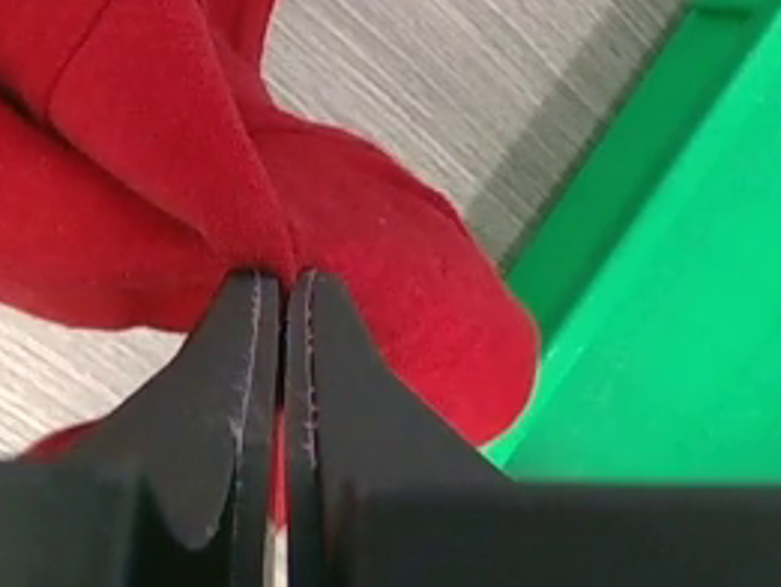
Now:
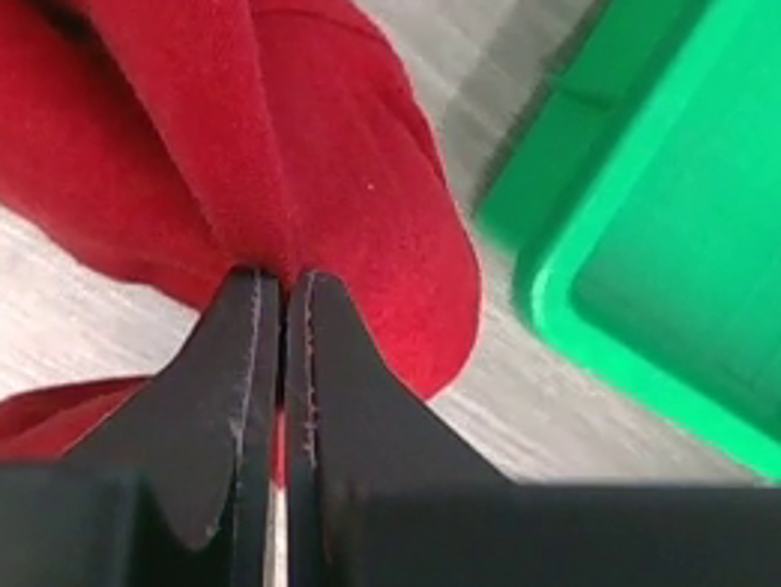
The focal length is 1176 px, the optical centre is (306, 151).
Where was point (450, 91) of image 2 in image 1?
hidden
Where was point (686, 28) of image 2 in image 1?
[585, 282]
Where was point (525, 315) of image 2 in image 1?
hidden
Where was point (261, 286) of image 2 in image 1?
on the gripper
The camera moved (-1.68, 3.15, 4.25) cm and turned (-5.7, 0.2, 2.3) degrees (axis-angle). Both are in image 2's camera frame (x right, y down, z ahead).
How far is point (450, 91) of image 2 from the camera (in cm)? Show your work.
Same point in image 1: hidden, so can't triangulate
Estimated depth: about 34.0 cm
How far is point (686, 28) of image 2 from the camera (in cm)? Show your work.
Same point in image 1: (585, 282)
Lens distortion: small
Without the rotation = (585, 282) rotated by (5.7, -0.2, -2.3) degrees = (582, 153)
Shift in y = 153 - 28 = 125 px
Pixels from centre = 153 - 151 = 2 px
Depth = (focal length * move down - pixels from centre * move ahead) / shift = (1176 * 3.15 - 2 * 4.25) / 125 = (3704.4 - 8.5) / 125 = 3695.9 / 125 = 29.6 cm
